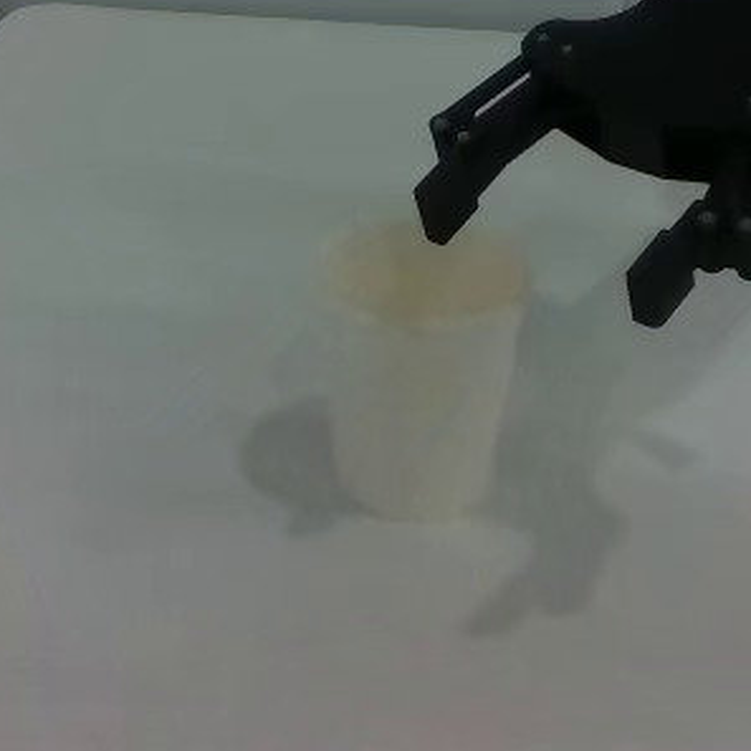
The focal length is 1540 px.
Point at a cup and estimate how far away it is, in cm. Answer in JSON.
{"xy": [423, 375], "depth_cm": 47.1}
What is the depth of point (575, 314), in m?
0.636
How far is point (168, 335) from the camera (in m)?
0.618
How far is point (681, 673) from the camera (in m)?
0.451
